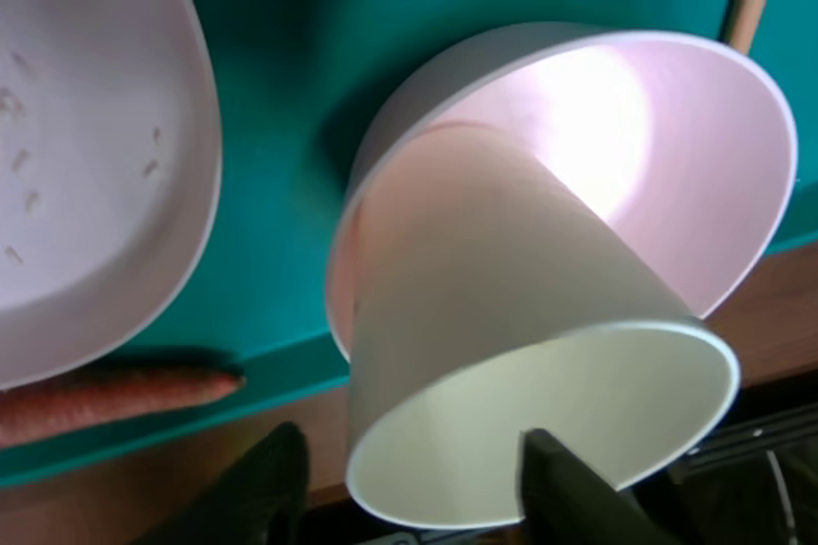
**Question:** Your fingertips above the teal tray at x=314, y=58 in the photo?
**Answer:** no

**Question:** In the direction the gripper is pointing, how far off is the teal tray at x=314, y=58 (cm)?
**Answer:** about 6.5 cm

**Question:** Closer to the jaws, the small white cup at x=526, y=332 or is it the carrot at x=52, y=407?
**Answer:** the small white cup

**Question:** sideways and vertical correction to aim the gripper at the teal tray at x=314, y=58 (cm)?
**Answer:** 2.5 cm to the left and 6.7 cm up

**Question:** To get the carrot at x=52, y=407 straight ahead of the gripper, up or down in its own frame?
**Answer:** down

